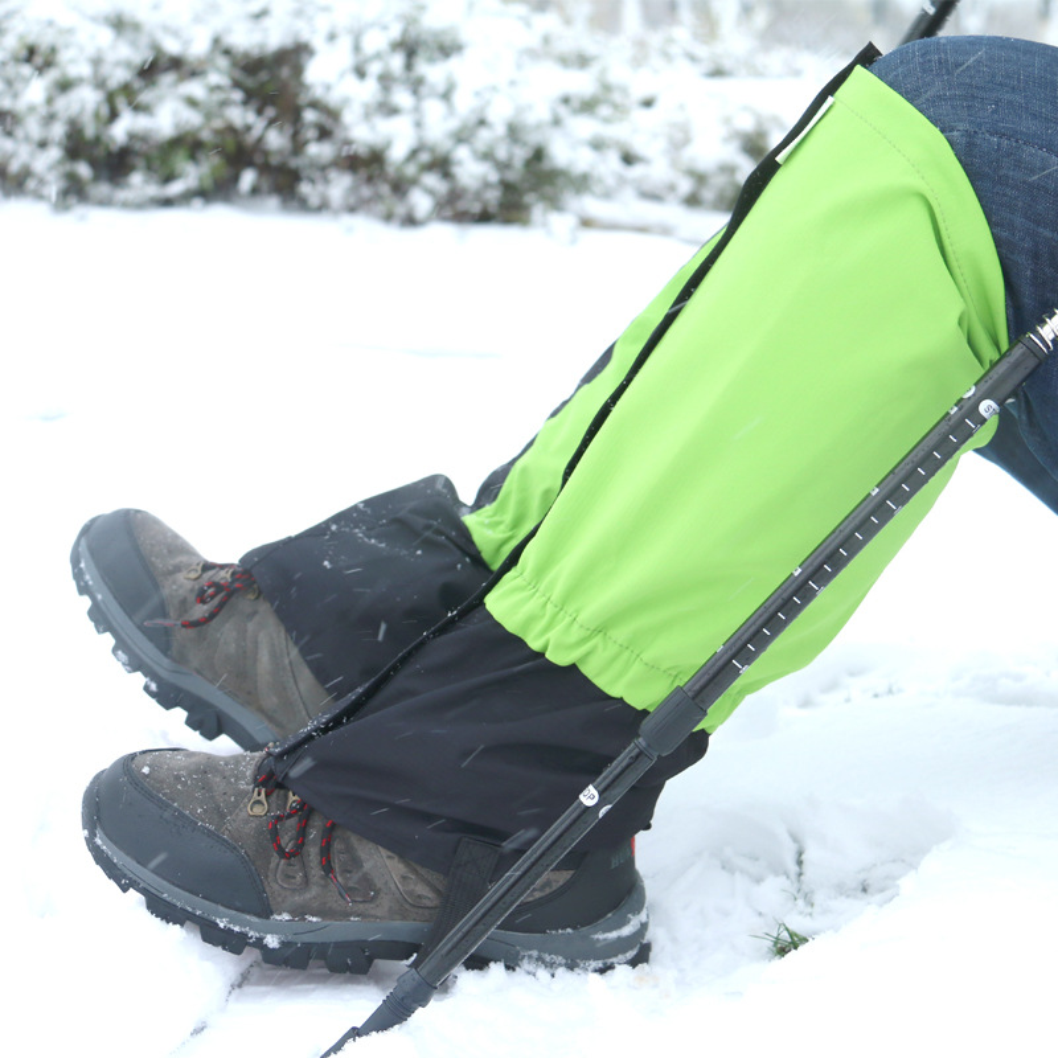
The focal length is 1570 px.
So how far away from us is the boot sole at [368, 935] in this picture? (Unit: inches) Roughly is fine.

approx. 32 in

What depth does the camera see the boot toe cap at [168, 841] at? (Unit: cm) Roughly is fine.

approx. 81 cm

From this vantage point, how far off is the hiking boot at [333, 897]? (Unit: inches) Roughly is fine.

approx. 32 in

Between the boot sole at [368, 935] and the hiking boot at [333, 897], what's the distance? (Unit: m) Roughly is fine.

approx. 0.03 m

